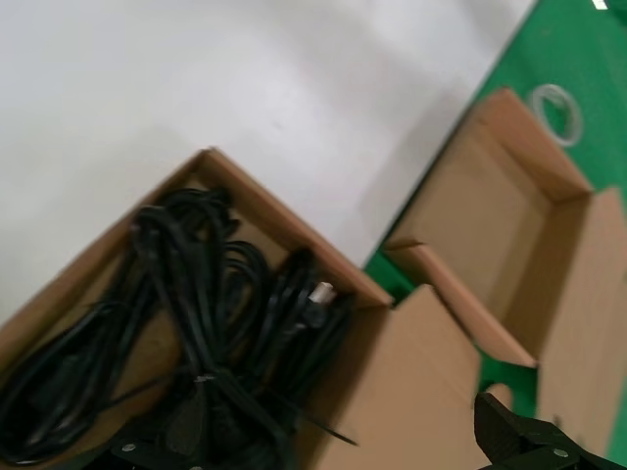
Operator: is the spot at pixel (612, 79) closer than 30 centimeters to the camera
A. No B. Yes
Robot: A. No
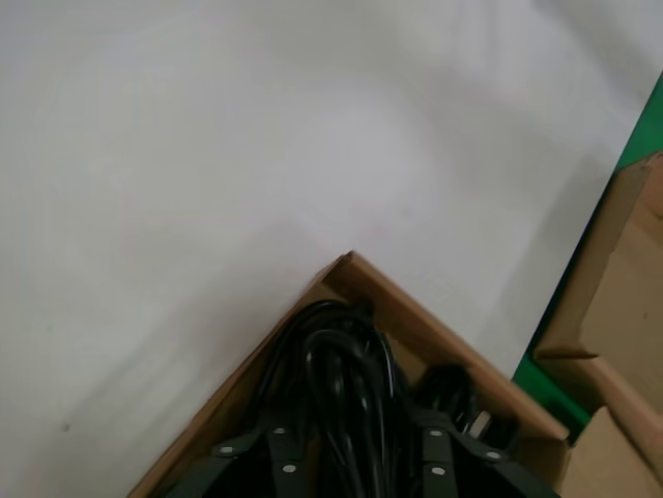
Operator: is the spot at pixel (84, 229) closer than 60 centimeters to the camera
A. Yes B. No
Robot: A. Yes
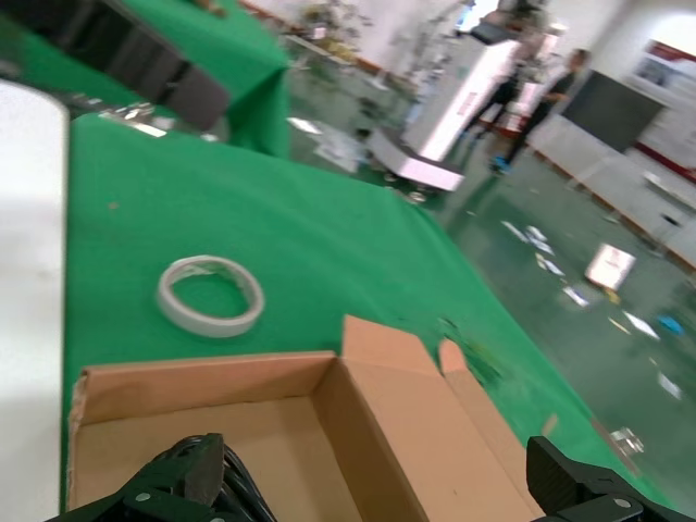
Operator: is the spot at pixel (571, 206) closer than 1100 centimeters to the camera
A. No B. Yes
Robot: B. Yes
